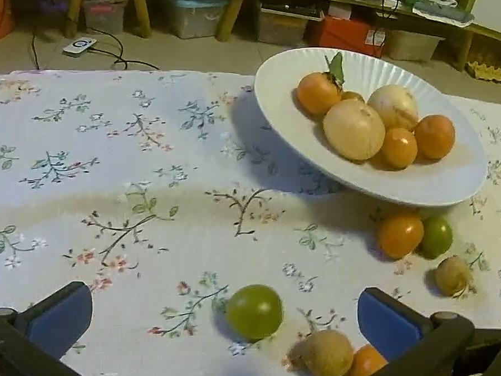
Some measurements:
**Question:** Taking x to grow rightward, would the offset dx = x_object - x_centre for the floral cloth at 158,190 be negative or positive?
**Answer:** Negative.

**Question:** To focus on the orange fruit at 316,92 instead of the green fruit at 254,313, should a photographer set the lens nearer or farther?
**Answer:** Farther.

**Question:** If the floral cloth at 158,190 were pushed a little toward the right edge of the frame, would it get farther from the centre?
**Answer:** No.

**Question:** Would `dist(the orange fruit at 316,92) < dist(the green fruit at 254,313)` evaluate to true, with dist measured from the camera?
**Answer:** No.

